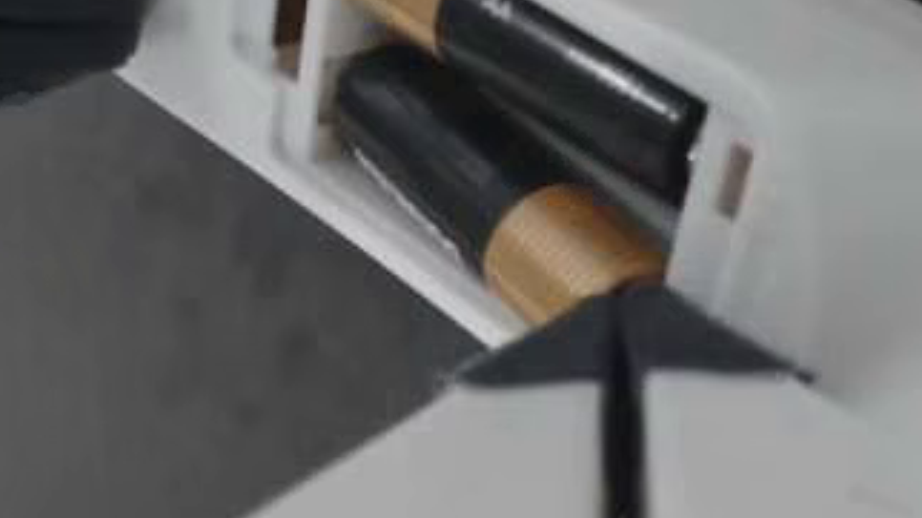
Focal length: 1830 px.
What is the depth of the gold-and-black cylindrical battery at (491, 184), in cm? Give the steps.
Real span ≈ 1.3 cm
Endpoints: (445, 237), (532, 138)
Span in the image = √((532 - 445)² + (237 - 138)²) = 132 px
Distance = focal length × real span / span in the image = 1830 × 1.3 / 132 = 18.0 cm
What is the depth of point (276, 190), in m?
0.242
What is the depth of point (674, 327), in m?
0.107
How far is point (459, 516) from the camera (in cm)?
8.1
